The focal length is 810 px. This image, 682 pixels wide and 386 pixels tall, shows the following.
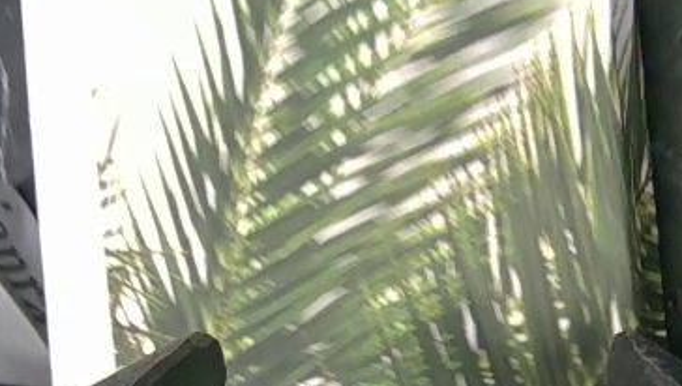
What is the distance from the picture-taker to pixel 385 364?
0.199 metres

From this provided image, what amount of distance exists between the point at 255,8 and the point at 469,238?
8.5 cm

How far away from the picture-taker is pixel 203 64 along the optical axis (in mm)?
231

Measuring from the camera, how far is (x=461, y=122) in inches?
7.55

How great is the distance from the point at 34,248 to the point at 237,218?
17.3 cm

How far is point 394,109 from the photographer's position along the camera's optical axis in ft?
0.655

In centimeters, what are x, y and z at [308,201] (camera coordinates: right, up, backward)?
(-0.8, -0.2, -21.1)

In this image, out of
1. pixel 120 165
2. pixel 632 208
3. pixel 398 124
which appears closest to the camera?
pixel 632 208

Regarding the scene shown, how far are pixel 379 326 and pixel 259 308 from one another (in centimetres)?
3.5

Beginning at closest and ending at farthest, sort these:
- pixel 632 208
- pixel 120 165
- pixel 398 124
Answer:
1. pixel 632 208
2. pixel 398 124
3. pixel 120 165

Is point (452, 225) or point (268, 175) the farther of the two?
point (268, 175)

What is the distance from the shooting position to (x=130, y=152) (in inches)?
9.60

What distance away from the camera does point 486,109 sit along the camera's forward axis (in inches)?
7.44

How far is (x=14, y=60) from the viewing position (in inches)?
15.38

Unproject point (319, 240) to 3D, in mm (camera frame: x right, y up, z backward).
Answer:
(-5, -12, -209)

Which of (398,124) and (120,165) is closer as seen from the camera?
(398,124)

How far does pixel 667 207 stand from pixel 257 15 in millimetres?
119

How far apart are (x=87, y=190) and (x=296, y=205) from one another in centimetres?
7.4

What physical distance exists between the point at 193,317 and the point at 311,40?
8.1 cm

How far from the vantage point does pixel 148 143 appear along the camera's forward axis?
0.788 feet

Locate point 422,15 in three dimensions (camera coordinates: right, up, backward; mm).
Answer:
(20, 42, -197)

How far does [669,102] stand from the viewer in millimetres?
207

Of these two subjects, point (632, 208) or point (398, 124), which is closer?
point (632, 208)
